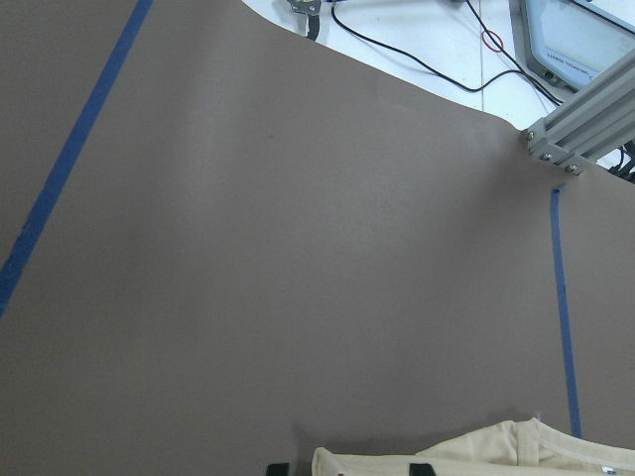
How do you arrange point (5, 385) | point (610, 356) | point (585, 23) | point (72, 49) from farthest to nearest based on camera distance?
1. point (585, 23)
2. point (610, 356)
3. point (72, 49)
4. point (5, 385)

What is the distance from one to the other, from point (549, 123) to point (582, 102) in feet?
0.121

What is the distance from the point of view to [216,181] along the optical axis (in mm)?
320

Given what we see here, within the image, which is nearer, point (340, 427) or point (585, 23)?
point (340, 427)

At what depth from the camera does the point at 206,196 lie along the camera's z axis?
31.3 centimetres

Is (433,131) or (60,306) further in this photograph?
(433,131)

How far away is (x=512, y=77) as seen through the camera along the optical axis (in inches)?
27.20

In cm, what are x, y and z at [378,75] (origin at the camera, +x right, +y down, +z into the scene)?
(5.6, -15.2, 42.4)

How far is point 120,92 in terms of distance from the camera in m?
0.319

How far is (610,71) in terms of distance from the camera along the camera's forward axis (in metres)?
0.385

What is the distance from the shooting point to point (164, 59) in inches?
13.50

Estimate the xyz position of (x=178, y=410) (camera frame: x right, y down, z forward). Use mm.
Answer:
(-78, 94, 256)

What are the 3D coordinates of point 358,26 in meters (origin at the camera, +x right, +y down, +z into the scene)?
(0.054, -0.283, 0.608)

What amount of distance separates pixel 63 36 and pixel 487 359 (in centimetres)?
38.3

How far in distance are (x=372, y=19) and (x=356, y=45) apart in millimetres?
63

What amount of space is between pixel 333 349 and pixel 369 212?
11.3cm

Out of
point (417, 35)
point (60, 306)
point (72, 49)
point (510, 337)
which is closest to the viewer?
point (60, 306)

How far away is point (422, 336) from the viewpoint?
333 millimetres

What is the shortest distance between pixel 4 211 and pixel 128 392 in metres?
0.125

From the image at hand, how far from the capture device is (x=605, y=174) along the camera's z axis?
1.628ft

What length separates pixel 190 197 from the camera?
0.308 meters

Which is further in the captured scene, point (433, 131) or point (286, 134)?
point (433, 131)

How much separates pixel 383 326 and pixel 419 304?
3.6cm
